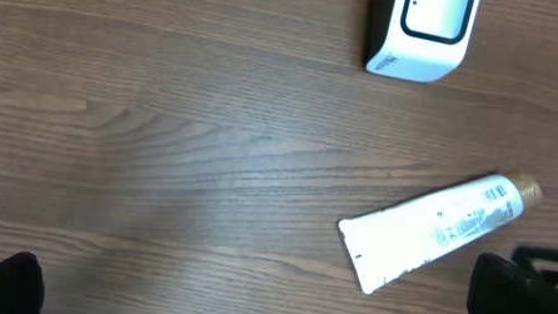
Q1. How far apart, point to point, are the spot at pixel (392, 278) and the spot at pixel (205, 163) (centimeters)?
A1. 23.0cm

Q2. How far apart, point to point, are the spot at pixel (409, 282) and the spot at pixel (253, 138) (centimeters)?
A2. 22.9cm

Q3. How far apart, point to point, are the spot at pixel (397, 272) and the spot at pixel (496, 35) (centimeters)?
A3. 31.6cm

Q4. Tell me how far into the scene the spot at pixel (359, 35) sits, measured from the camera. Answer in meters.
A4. 0.465m

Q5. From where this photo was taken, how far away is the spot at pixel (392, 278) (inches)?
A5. 17.5in

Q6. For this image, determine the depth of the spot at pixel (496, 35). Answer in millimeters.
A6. 514mm

